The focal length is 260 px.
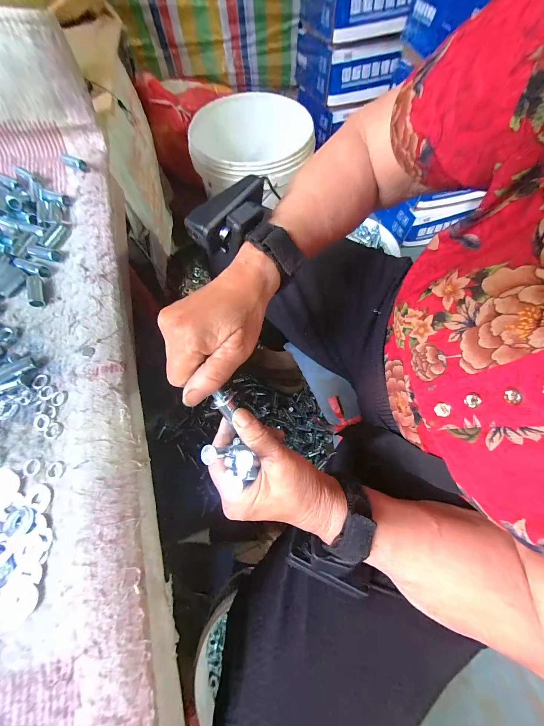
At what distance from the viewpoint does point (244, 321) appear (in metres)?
0.186

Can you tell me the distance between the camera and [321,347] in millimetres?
399

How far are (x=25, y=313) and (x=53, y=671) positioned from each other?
302 millimetres

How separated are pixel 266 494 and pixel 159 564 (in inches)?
4.74

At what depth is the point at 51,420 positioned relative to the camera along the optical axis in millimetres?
234

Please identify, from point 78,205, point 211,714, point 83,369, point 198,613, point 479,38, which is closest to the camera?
point 479,38

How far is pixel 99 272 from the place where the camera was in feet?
0.945

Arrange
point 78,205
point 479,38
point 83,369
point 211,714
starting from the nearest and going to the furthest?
1. point 479,38
2. point 83,369
3. point 78,205
4. point 211,714

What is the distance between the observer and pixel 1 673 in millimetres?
173

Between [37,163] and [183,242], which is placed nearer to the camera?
[37,163]

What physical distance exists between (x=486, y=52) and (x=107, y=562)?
0.417 metres

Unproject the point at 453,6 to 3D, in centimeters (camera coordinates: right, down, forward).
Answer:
(39.8, -78.4, 56.5)

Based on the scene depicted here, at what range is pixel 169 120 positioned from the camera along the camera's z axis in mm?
684

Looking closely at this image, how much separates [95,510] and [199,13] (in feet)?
4.472

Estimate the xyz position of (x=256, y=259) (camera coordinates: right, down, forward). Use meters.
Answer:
(-0.012, -0.081, 0.202)

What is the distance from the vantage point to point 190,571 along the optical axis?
1.922 ft

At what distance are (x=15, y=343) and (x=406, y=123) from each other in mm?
404

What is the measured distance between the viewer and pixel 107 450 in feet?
0.725

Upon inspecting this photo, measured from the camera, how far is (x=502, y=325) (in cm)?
17.4

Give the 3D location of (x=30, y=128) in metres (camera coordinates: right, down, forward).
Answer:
(-0.321, -0.311, 0.340)

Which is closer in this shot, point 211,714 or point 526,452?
point 526,452

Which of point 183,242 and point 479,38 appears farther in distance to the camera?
point 183,242

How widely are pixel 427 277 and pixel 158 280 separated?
0.578m
